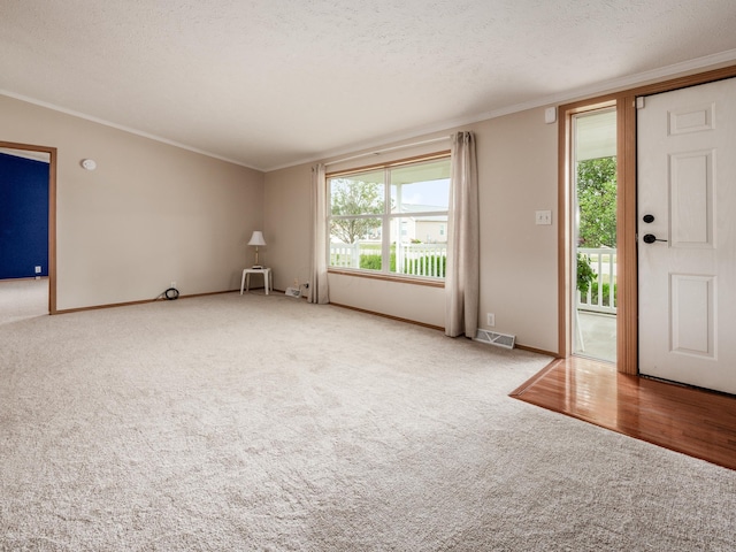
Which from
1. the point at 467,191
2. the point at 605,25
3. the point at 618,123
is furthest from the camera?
the point at 467,191

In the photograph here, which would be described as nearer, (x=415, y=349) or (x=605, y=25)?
(x=605, y=25)

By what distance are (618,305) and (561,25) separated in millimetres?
1996

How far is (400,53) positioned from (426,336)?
2.52 metres

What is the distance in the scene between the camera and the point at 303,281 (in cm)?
591

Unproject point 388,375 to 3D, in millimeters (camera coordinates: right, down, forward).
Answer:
(148, 732, 2576)

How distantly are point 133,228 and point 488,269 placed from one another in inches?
194

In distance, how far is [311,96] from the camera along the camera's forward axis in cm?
341

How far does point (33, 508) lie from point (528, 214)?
140 inches

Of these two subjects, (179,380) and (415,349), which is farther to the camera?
(415,349)

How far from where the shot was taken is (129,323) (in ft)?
13.2

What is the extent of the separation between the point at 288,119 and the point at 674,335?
13.5ft

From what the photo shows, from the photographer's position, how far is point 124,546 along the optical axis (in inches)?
43.1

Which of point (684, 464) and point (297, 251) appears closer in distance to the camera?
point (684, 464)

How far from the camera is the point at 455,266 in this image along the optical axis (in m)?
3.57

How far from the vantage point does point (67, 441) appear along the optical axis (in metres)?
1.68

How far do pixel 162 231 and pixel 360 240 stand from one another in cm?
308

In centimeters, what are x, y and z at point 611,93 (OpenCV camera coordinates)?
(188, -141, 271)

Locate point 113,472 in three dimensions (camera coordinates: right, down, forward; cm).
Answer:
(-106, 82, 146)

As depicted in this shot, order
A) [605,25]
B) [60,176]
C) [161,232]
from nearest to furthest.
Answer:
[605,25] → [60,176] → [161,232]

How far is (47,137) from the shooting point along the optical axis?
170 inches

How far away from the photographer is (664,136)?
247cm

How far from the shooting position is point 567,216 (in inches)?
117
